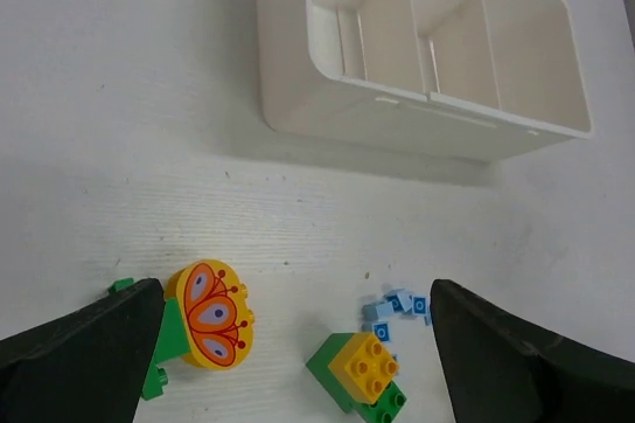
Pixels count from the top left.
which way do i move the gripper sideways to get away from the green brick at column 378, row 414?
=> left
i want the green brick at column 378, row 414 where the yellow brick at column 362, row 366 is. how far left/right, up/down and forward/back in camera terms?
=> left: 0.013 m, up: 0.037 m and back: 0.018 m
